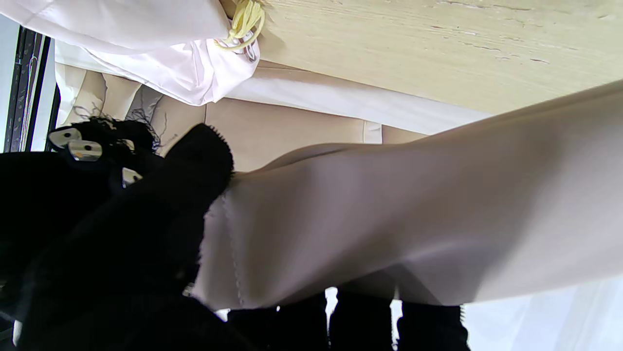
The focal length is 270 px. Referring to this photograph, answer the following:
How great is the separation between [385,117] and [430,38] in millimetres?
222

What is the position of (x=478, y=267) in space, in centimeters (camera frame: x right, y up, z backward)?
(5.9, -2.9, -8.8)

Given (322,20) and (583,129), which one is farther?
(322,20)

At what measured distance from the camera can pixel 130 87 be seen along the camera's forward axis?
0.772 m

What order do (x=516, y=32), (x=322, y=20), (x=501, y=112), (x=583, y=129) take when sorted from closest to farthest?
(x=583, y=129), (x=516, y=32), (x=322, y=20), (x=501, y=112)

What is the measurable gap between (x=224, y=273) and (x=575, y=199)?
4.48 inches

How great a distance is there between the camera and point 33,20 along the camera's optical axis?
7.94 inches

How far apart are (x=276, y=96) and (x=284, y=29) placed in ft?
0.643

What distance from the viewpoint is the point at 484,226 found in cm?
8.2

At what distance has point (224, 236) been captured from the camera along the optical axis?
9.2 centimetres

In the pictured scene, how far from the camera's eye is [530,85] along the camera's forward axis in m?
0.282

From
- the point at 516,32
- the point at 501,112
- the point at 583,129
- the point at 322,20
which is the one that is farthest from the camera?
the point at 501,112

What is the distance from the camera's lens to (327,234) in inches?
3.44

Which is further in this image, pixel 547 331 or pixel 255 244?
pixel 547 331

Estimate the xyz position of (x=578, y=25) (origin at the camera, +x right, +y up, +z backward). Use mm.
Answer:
(187, 104, -174)

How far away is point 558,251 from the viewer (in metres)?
0.086

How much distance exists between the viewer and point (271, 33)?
392mm

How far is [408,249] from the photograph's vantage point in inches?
3.41

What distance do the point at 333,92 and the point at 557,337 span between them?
0.530m

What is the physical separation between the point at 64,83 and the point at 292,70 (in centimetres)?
77.3

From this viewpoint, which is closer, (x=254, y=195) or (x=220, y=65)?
(x=254, y=195)

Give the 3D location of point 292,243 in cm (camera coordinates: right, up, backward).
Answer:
(-0.3, -2.1, -8.9)

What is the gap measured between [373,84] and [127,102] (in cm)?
69.2
